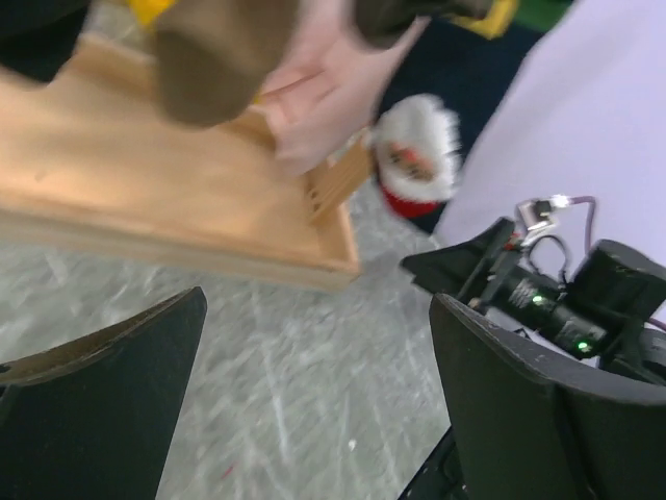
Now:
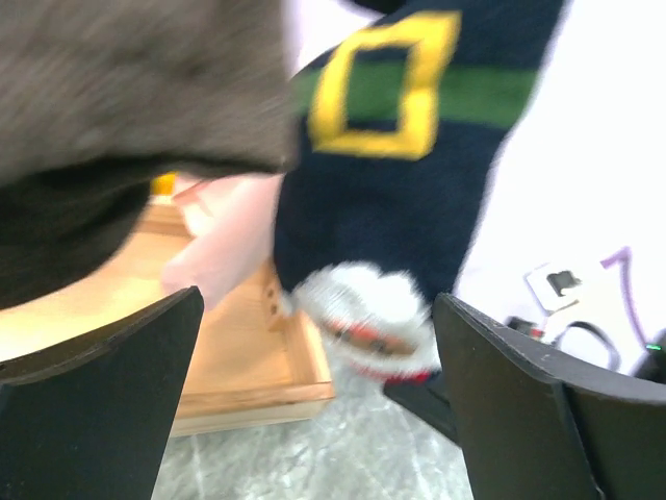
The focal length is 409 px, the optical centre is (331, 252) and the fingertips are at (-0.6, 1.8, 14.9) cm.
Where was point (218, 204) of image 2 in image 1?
[301, 108]
